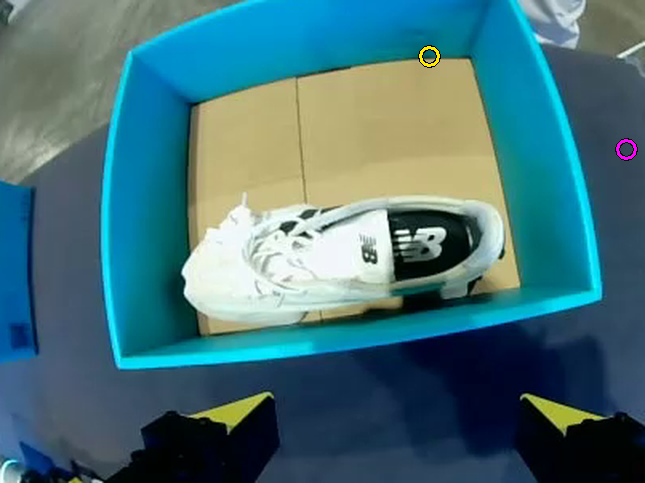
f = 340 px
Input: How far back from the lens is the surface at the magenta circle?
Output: about 299 mm
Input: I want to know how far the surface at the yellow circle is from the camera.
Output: about 348 mm
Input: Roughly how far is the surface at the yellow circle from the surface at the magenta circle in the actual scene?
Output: about 290 mm
